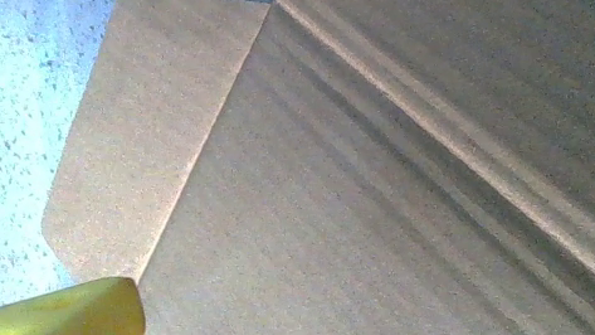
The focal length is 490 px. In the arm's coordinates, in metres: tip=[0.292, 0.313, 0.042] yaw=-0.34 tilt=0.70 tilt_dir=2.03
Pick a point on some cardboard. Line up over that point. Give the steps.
Cardboard: pixel (172, 51)
Going straight down, the gripper lands at: (441, 261)
Offset right in the image ≈ -0.092 m
Offset up in the image ≈ 0.059 m
Image right, in the arm's axes = (cos(yaw), sin(yaw)) = (cos(-0.34), sin(-0.34)) = (0.943, -0.333)
Image up, in the arm's axes = (-sin(yaw), cos(yaw)) = (0.333, 0.943)
Move = offset right · image right + offset up · image up = -0.092 · (0.943, -0.333) + 0.059 · (0.333, 0.943) = (-0.067, 0.086) m
Goal = tip + move = (0.292, 0.313) + (-0.067, 0.086) = (0.225, 0.399) m
Length of the move = √((-0.067)² + 0.086²) = 0.109 m
Lined up before the move (within 0.02 m)? 0.109 ≥ 0.02, so no
